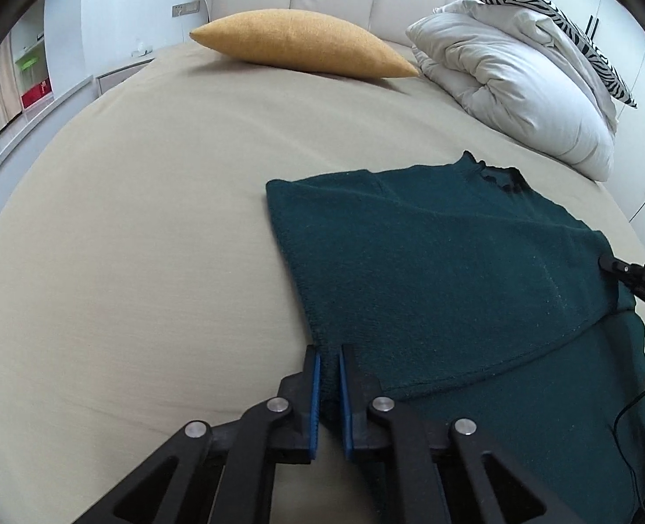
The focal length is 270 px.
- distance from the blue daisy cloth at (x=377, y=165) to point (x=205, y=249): No blue daisy cloth visible.
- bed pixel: (x=127, y=241)
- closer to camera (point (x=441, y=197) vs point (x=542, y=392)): Point (x=542, y=392).
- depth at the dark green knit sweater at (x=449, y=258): 16.3 cm.
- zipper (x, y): Not in the image.
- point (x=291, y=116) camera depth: 27.0 cm.
